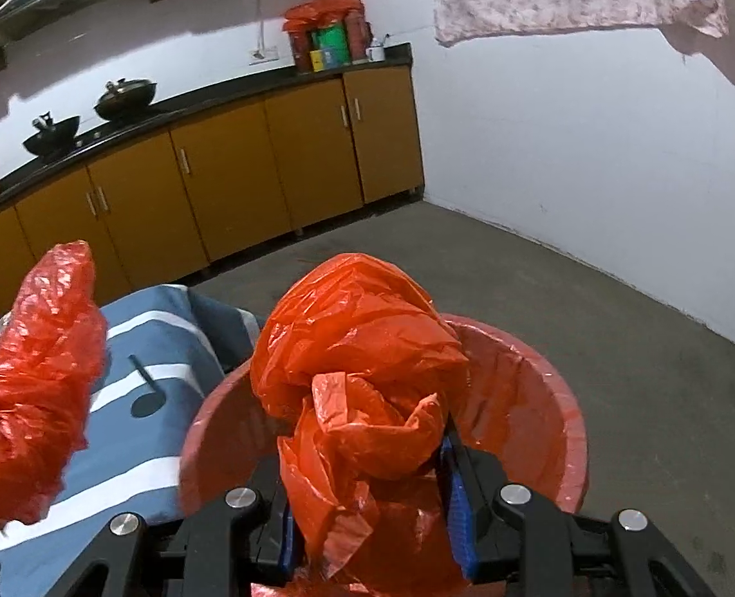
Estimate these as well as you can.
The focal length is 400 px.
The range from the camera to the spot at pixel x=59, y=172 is 1.19 m.
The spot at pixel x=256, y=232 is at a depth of 1.76 m.
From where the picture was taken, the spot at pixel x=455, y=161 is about 1.77 m away.
